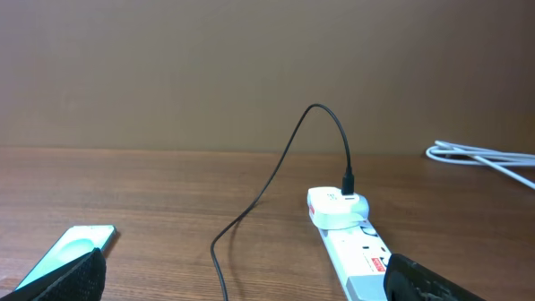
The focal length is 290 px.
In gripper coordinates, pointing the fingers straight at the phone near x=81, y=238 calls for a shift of 21.6 centimetres left and 17.9 centimetres down.
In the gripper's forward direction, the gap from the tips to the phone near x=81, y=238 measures 22.8 centimetres.
